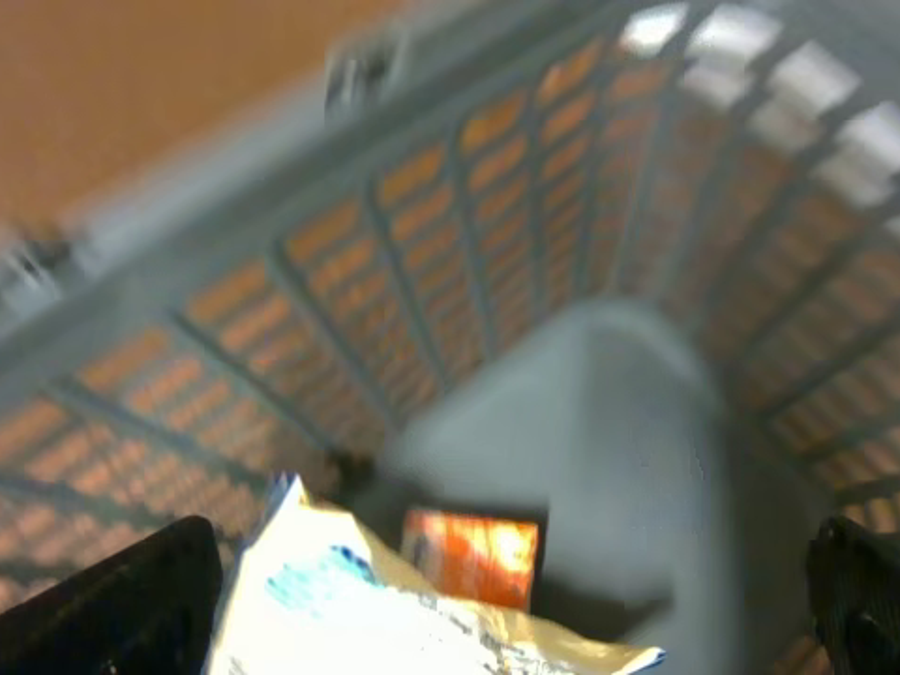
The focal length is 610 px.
Compared with the fingertips, the grey basket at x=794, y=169 sits off to the side by 120 mm to the right.
Along the tool axis, the grey basket sits beyond the tool tip by 188 mm.
For pointing at the grey basket, the required shift in the wrist image is up.
